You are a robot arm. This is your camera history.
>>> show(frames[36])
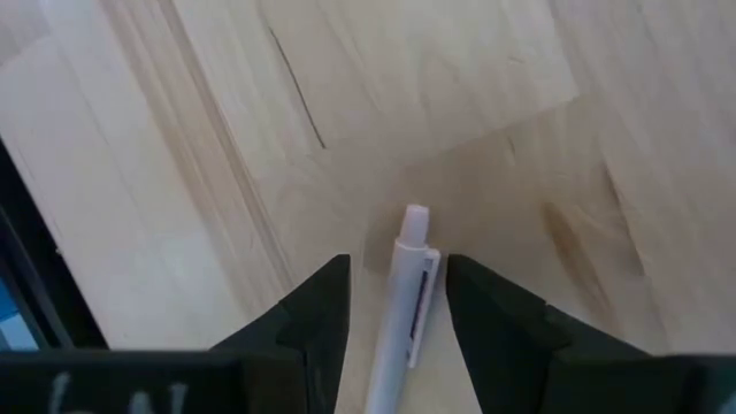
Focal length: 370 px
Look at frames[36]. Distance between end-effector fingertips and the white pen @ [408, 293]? roughly 11 mm
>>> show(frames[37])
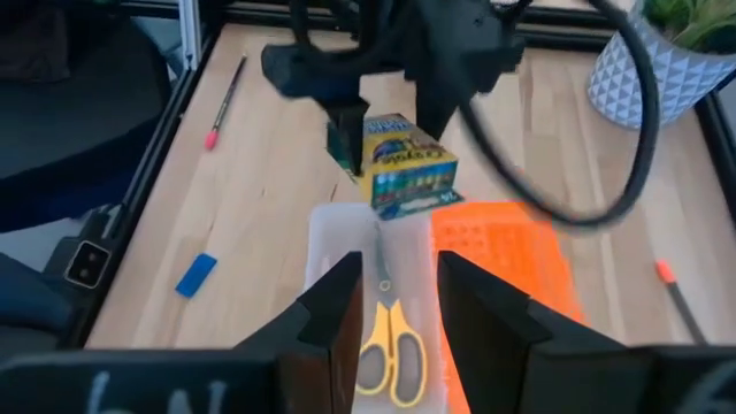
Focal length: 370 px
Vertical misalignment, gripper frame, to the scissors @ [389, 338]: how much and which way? down 203 mm
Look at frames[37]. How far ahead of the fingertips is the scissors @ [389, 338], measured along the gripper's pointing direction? roughly 211 mm
